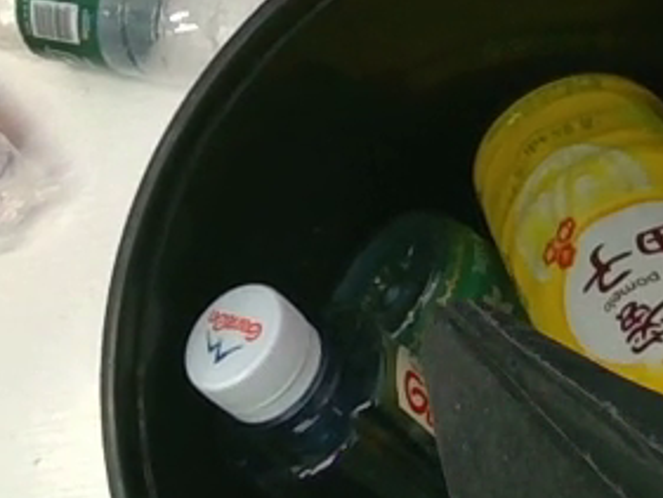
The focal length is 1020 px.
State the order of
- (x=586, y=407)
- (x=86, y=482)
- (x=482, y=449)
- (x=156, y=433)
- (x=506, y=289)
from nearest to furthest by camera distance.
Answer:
1. (x=586, y=407)
2. (x=482, y=449)
3. (x=156, y=433)
4. (x=506, y=289)
5. (x=86, y=482)

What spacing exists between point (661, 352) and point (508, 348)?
132 mm

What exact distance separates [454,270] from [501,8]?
3.22 inches

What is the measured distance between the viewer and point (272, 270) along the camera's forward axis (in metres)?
0.324

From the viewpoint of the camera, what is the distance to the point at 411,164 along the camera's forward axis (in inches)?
13.77

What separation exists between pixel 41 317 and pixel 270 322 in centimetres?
33.4

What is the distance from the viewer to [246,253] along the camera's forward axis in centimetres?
30.2

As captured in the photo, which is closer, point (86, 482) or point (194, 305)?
point (194, 305)

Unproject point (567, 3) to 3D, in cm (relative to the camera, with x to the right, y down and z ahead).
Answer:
(6.6, -7.0, 30.0)

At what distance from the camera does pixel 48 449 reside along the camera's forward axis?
1.781 feet

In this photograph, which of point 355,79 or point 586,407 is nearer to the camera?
point 586,407

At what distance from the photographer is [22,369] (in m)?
0.556

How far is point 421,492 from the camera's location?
10.88 inches

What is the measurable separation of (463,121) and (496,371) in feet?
0.759

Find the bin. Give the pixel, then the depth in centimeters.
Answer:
(180, 206), 26.2 centimeters

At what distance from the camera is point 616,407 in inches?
4.11

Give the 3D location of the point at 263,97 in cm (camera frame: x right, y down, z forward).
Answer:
(-1.9, -4.0, 27.1)

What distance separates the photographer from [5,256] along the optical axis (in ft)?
1.875
